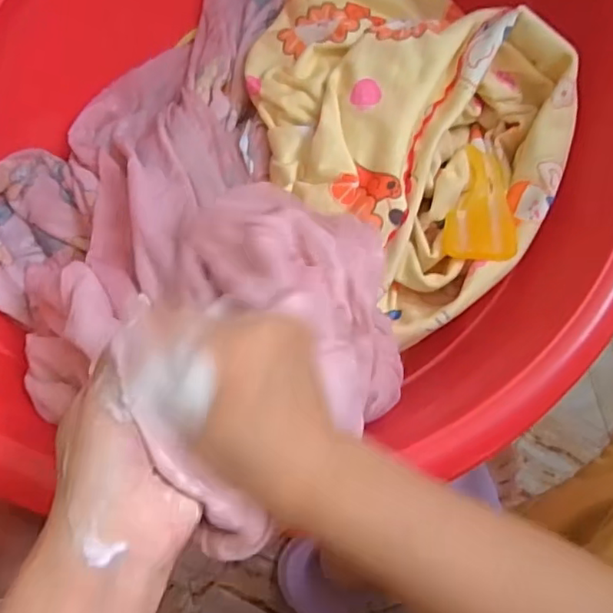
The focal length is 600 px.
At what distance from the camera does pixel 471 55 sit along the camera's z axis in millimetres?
485

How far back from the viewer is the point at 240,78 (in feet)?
1.851

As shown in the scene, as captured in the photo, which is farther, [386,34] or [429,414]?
[386,34]

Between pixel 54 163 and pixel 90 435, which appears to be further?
pixel 54 163

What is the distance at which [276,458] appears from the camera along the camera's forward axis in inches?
10.41

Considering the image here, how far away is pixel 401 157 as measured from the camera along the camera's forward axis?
0.474 m

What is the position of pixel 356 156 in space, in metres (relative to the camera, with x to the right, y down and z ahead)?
(0.041, -0.123, 0.489)

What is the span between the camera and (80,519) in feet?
0.832

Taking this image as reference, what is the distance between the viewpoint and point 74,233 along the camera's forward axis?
1.752 feet

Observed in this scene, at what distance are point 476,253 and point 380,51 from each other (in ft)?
0.613

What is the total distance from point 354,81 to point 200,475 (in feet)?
1.174

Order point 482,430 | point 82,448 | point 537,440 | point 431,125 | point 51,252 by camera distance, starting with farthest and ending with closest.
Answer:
point 537,440
point 51,252
point 431,125
point 482,430
point 82,448

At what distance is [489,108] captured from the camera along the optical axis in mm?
539

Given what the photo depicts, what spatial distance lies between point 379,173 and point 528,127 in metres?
0.146

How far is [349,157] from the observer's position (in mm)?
483

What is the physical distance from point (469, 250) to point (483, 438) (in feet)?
0.527

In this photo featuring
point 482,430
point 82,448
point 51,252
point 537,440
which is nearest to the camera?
point 82,448

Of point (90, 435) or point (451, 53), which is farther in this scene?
point (451, 53)

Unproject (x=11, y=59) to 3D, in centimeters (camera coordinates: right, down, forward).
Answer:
(-29.8, -24.9, 59.3)

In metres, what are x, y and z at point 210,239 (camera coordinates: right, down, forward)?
(-0.065, -0.046, 0.409)

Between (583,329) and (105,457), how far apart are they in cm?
33.4

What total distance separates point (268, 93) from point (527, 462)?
454 millimetres

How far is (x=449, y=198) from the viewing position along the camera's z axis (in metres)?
0.501
